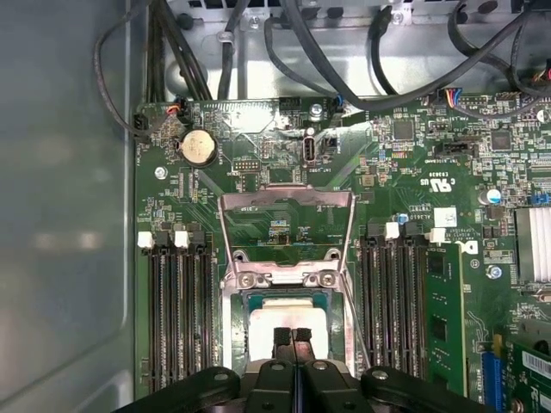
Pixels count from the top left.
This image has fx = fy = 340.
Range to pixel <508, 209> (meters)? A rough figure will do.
About 0.20 m from the camera.
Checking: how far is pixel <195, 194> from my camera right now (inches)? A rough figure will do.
The camera is 8 in from pixel <195, 194>.
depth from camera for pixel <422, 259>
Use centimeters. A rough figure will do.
About 19 cm from the camera.
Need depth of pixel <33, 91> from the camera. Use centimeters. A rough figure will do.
I'd say 12 cm.
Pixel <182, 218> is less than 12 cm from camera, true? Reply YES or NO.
NO
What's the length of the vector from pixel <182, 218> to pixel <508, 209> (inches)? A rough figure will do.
Around 8 in, point to point.
